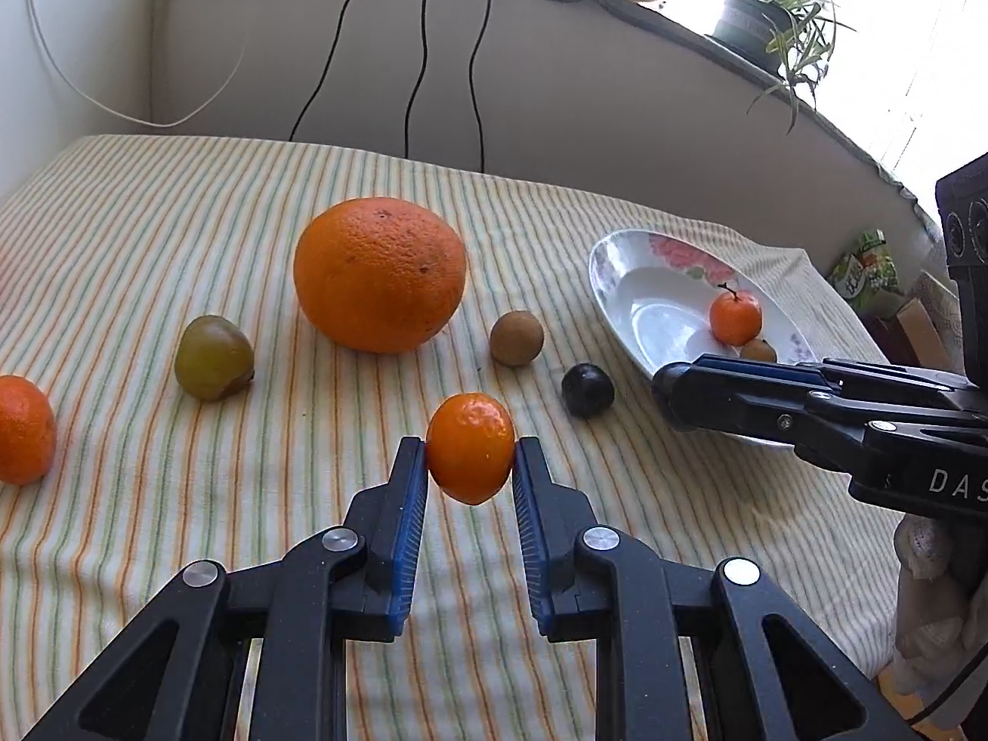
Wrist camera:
To grasp the brown fruit at (518, 338), the gripper must open about 25 millimeters.
The straight-line distance between the small orange fruit at (468, 441) and the greenish fruit at (212, 365) is 104 millimeters.
Measured across, the small orange fruit at (468, 441) comes to 21 millimeters.
Comparing the white flowered plate at (657, 284) with the small orange fruit at (468, 441), the object at greater depth is the white flowered plate.
Weighing the greenish fruit at (212, 365) against the brown fruit at (518, 338) for camera distance, the nearer is the greenish fruit.
